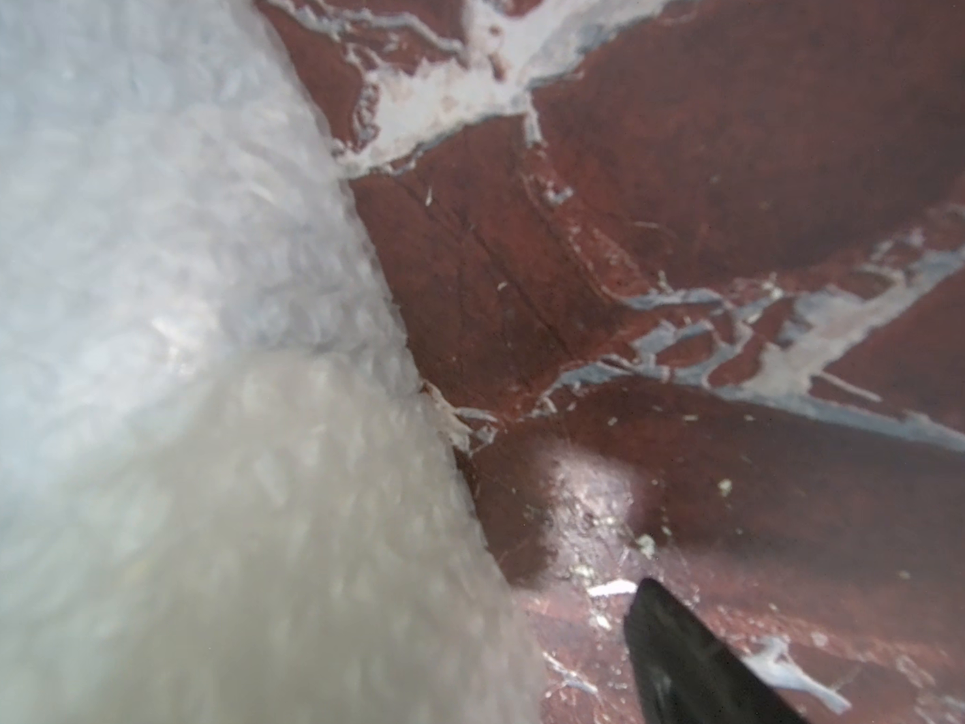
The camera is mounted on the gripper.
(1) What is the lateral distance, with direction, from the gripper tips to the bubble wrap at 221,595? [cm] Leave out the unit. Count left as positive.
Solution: 3.0
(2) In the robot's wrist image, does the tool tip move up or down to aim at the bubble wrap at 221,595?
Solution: up
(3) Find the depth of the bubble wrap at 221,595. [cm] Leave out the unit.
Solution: 6.6
